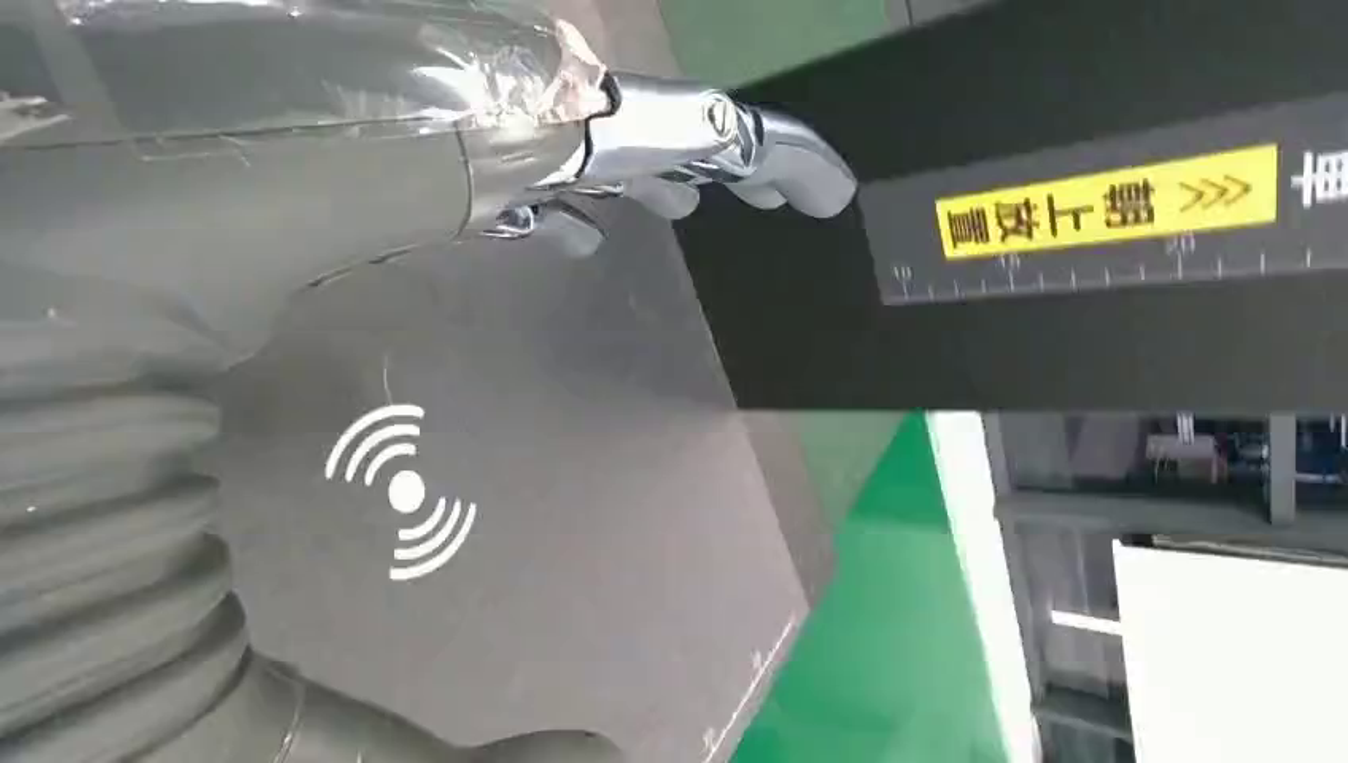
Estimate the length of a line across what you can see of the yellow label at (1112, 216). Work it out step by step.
Real size ≈ 2.1 cm
Opposite edges: (1105, 173), (1116, 240)
Size in the image = √((1116 − 1105)² + (240 − 173)²) = 68 px
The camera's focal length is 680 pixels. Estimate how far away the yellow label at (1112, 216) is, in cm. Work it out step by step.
Depth = focal length × real size / size in the image = 680 × 2.1 / 68 = 21.0 cm
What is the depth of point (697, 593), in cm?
31.9
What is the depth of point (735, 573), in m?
0.342
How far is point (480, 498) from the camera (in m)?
0.233
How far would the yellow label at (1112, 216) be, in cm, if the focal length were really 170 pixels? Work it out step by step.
Depth = focal length × real size / size in the image = 170 × 2.1 / 68 = 5.2 cm
